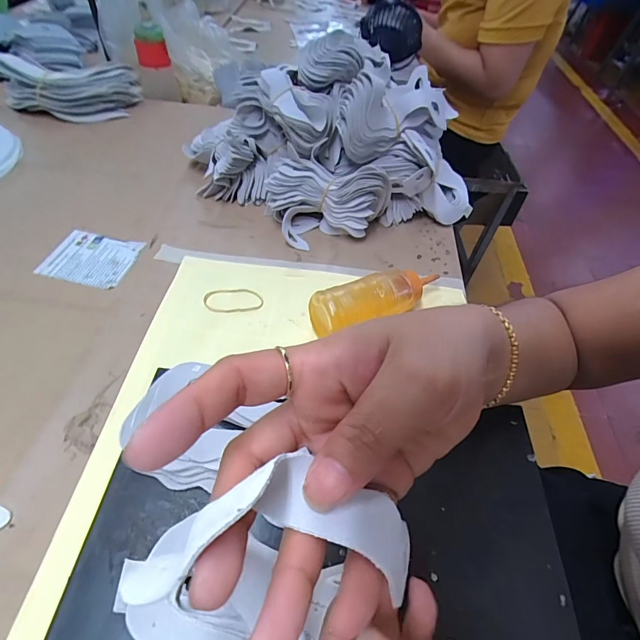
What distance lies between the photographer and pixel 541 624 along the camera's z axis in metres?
0.233

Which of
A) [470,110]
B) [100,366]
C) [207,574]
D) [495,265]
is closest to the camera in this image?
[207,574]

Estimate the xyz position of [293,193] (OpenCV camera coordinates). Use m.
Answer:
(-0.031, -0.147, 0.447)

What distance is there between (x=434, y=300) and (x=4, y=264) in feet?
1.493

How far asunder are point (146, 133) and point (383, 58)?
37.2cm

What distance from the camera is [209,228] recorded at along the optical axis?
46.1 centimetres

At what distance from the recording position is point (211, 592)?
0.359 feet

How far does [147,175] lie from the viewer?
20.87 inches

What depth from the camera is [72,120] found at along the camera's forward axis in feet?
1.930

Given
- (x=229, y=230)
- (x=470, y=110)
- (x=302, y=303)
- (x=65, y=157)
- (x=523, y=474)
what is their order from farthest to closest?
(x=470, y=110)
(x=65, y=157)
(x=229, y=230)
(x=302, y=303)
(x=523, y=474)

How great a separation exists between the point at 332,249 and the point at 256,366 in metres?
0.335

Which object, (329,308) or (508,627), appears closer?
(508,627)

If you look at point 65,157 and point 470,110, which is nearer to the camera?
point 65,157

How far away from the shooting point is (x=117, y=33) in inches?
24.39

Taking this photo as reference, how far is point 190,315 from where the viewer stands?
1.225ft

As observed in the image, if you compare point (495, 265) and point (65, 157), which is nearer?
point (65, 157)

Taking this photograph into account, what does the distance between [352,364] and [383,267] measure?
0.319 metres

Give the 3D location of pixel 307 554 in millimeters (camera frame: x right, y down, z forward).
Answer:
(-4, 76, 125)

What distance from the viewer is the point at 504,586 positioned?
0.244m

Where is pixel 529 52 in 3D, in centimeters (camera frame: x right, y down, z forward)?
(43.0, -55.0, 78.9)

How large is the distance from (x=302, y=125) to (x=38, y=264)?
0.319 m

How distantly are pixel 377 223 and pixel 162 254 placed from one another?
0.260 m

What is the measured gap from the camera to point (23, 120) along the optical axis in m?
0.597
